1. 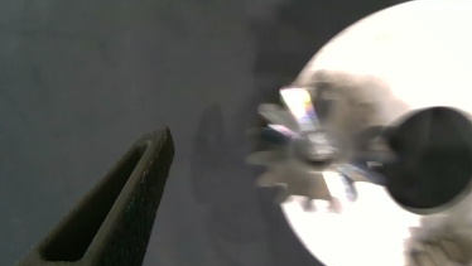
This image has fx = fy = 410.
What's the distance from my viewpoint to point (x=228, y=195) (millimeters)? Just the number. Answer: 196
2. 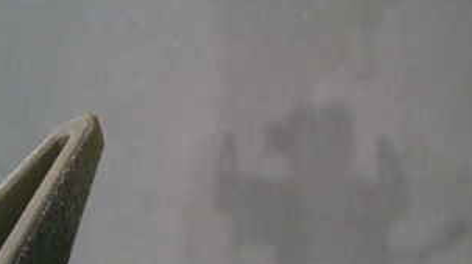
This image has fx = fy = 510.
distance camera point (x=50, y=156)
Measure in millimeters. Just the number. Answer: 111
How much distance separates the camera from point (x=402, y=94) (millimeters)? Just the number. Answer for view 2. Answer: 346
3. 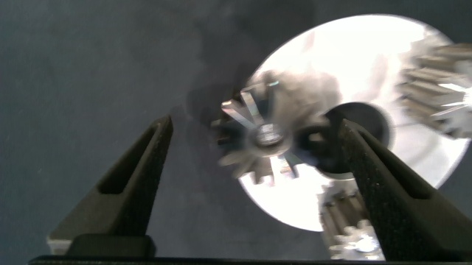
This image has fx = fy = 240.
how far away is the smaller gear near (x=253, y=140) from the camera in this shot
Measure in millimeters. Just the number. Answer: 109
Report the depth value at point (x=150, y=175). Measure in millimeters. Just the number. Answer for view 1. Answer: 112
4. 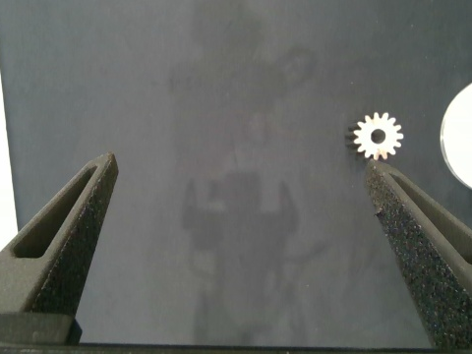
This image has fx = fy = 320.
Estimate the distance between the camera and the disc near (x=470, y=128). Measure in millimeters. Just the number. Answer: 371
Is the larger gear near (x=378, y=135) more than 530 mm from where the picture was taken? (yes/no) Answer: no
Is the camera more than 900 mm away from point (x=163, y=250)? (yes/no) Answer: no
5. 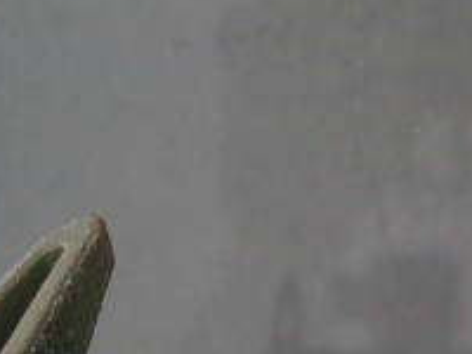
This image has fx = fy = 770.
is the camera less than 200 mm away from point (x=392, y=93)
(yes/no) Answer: no
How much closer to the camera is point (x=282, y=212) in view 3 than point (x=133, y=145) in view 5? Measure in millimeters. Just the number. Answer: 231
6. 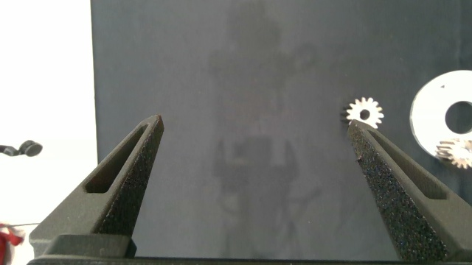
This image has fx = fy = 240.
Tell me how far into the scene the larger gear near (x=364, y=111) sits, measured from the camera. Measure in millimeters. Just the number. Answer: 359
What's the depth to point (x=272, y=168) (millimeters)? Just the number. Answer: 390
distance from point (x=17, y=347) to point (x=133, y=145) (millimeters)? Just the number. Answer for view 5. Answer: 306
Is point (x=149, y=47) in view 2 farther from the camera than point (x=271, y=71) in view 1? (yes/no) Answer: yes
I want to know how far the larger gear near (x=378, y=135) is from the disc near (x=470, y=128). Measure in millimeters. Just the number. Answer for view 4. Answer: 103
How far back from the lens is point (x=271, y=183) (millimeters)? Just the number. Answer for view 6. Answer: 391
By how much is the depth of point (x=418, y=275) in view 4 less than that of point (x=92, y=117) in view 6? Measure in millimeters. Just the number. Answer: 320
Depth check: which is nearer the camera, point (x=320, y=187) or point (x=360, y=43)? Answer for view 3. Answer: point (x=360, y=43)
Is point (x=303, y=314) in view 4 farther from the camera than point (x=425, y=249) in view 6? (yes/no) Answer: yes
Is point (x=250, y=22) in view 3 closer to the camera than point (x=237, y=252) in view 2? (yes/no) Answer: yes
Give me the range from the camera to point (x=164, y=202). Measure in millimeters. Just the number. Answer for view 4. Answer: 384
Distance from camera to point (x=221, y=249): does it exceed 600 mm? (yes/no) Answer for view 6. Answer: no
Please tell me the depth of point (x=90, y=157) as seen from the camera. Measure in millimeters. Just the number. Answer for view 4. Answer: 381
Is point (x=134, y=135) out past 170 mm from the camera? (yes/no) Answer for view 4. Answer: yes
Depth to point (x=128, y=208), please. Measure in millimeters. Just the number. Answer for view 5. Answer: 397
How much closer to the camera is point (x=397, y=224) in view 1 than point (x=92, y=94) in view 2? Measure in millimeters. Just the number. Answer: 197
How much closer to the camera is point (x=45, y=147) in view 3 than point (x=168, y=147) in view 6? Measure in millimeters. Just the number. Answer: 250
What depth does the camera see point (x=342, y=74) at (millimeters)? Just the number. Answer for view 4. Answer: 374
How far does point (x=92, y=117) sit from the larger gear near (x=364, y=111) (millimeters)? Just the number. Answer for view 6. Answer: 447
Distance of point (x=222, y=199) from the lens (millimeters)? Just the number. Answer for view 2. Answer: 372
